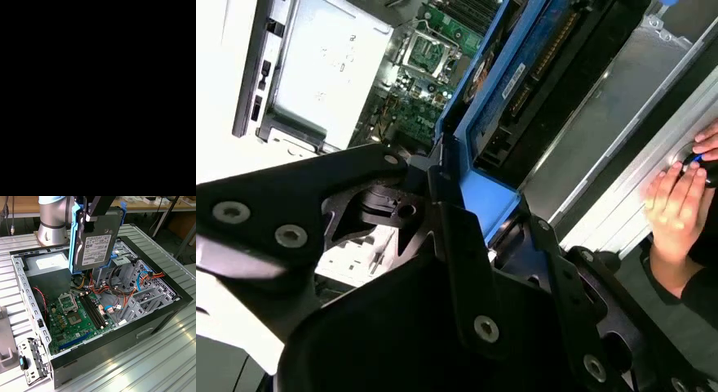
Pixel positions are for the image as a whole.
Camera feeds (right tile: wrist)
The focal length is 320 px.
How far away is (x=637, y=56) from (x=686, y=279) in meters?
0.455

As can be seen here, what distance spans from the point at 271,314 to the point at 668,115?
34.7 cm

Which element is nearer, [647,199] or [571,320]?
[571,320]

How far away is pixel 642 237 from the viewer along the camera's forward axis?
59.7 centimetres

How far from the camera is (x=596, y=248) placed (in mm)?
607

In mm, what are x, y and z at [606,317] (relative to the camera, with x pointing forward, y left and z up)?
(103, -49, -40)

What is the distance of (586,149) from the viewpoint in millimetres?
379

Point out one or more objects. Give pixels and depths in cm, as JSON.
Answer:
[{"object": "disk", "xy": [539, 73], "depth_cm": 11.9}]

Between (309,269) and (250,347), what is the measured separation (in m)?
0.021

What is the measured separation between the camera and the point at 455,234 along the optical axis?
87mm

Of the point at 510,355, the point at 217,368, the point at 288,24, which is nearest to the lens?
the point at 510,355

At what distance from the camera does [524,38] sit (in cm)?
13.3

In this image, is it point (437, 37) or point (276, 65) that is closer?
point (276, 65)

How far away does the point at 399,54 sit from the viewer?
1.277 ft

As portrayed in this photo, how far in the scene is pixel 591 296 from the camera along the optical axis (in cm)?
11.0

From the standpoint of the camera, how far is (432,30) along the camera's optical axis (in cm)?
38.9

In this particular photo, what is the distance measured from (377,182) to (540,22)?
8.9 cm

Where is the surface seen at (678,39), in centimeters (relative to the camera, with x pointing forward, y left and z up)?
(28.6, -20.0, 13.9)
